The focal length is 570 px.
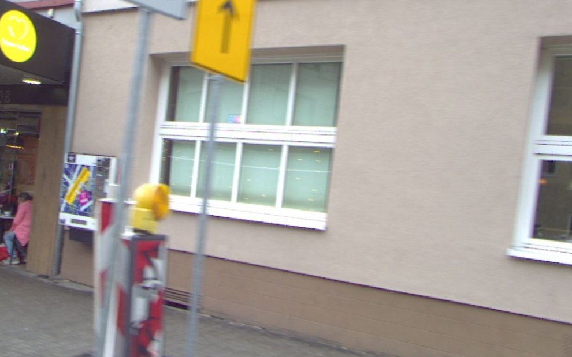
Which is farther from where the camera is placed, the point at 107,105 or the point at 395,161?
the point at 107,105

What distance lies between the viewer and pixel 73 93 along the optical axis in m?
8.21

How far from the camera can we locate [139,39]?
2.79 metres

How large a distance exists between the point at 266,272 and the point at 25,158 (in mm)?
11736

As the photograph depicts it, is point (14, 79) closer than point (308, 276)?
No

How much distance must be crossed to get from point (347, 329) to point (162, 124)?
149 inches

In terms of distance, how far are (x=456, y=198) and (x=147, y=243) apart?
3903 millimetres

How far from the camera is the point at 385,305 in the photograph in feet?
20.7

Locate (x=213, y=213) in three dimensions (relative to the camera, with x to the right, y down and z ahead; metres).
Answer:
(-0.92, 0.42, 7.12)

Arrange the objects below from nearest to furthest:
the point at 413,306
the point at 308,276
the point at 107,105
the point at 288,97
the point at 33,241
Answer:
the point at 413,306 → the point at 308,276 → the point at 288,97 → the point at 107,105 → the point at 33,241

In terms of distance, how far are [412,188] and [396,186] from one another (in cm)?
16

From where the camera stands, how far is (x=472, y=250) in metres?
6.06

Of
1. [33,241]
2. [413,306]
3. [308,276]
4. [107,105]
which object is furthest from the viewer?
[33,241]

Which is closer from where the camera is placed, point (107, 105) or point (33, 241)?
point (107, 105)

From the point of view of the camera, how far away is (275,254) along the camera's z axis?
6.84 meters

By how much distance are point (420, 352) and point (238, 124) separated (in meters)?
3.49

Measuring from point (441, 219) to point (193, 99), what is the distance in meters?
3.76

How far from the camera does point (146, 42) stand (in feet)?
9.16

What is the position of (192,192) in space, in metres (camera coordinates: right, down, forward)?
(-1.30, 0.18, 7.76)

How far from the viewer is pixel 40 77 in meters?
7.94

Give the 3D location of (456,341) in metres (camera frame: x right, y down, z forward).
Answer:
(1.68, 1.59, 6.02)

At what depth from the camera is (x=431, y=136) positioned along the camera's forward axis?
20.6ft

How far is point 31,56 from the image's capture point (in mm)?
7600
